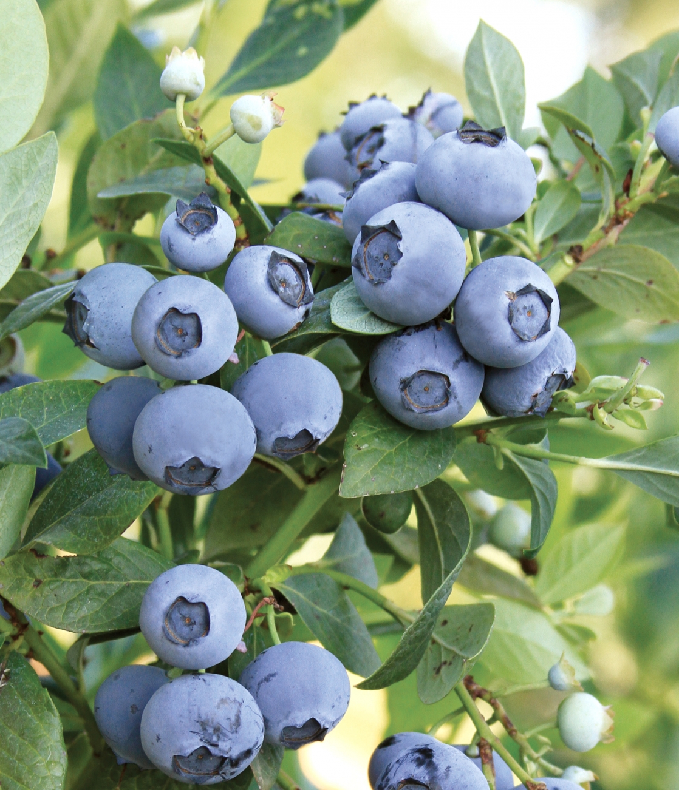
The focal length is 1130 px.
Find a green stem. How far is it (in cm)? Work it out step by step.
Pixel: (65, 685)
Edge pixels: (28, 625), (102, 747)
Size in pixels = √((102 − 28)² + (747 − 625)²) = 143 px
Physical size ≈ 2.2 cm
Depth = focal length × physical size / size in pixels = 1130 × 2.2 / 143 = 17.4 cm
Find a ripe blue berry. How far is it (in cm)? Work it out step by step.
Pixel: (194, 439)
Edge pixels: (132, 441), (255, 437)
Size in pixels = √((255 − 132)² + (441 − 437)²) = 123 px
Physical size ≈ 1.6 cm
Depth = focal length × physical size / size in pixels = 1130 × 1.6 / 123 = 14.7 cm
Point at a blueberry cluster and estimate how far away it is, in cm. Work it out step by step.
Pixel: (212, 700)
Edge pixels: (108, 679), (348, 698)
Size in pixels = √((348 − 108)² + (698 − 679)²) = 241 px
Physical size ≈ 3.2 cm
Depth = focal length × physical size / size in pixels = 1130 × 3.2 / 241 = 15.0 cm
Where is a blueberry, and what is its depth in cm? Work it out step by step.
Pixel: (409, 263)
Edge pixels: (401, 323), (415, 203)
Size in pixels = √((415 − 401)² + (323 − 203)²) = 121 px
Physical size ≈ 1.6 cm
Depth = focal length × physical size / size in pixels = 1130 × 1.6 / 121 = 14.9 cm
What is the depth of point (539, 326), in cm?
15.2
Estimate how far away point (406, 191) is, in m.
0.160
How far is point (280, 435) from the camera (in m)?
0.150
